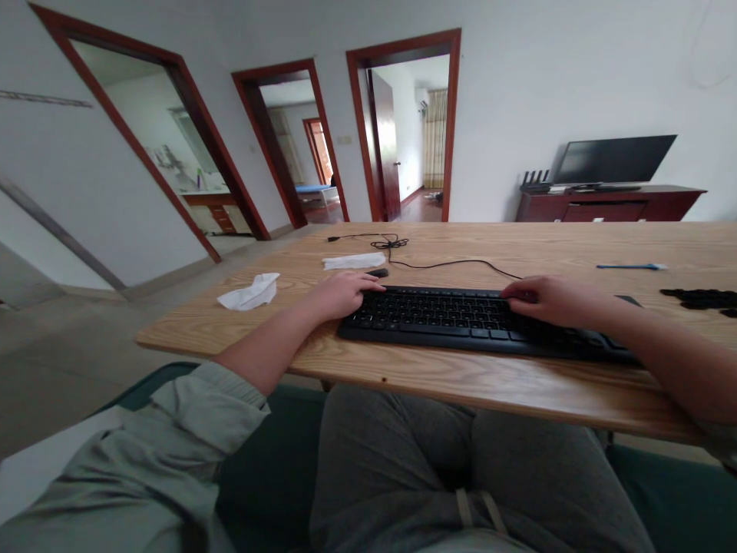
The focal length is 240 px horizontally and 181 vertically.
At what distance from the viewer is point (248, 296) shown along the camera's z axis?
0.482 metres

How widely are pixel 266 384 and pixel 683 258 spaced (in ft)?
2.641

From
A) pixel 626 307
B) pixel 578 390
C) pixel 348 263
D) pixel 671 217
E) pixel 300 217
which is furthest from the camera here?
pixel 300 217

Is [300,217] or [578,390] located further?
[300,217]

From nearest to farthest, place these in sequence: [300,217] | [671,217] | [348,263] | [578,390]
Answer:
[578,390] < [348,263] < [671,217] < [300,217]

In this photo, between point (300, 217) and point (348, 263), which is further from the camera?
point (300, 217)

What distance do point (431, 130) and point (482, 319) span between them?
6.358 m

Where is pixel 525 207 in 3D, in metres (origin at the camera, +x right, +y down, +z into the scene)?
(1.395, -0.805, 1.951)

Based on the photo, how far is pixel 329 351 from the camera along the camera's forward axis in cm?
32.9

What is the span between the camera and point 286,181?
293.5 cm

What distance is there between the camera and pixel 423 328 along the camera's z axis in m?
0.324

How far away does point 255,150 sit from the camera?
8.368 feet

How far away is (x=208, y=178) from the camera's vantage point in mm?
3262

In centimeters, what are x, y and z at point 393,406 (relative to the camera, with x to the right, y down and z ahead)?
(5.1, 33.6, 46.9)

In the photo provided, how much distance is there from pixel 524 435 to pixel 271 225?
10.812 ft

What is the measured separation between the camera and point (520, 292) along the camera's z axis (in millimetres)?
324

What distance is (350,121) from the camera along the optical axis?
2197 millimetres

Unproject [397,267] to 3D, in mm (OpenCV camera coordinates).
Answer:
(66, -26, 524)

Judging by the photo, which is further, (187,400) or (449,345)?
(449,345)

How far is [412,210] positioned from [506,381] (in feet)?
17.426

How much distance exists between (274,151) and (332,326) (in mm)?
3267

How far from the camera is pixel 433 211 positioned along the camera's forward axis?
4358 mm

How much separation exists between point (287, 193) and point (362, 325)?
3.163 m
